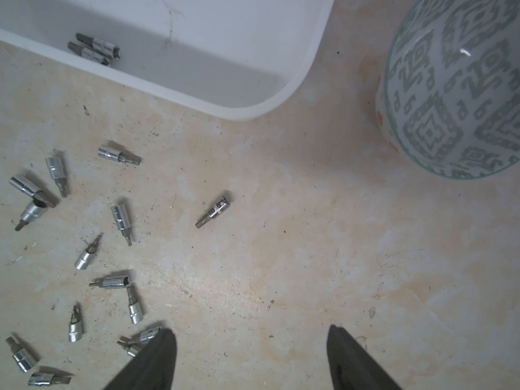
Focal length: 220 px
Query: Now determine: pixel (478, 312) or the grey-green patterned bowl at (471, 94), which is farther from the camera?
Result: pixel (478, 312)
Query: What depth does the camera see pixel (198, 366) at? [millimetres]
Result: 222
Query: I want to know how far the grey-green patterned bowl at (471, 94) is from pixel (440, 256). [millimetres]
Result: 135
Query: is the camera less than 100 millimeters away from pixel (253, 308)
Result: No.
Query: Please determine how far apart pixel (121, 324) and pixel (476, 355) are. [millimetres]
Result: 374
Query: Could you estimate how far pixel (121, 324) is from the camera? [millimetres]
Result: 215
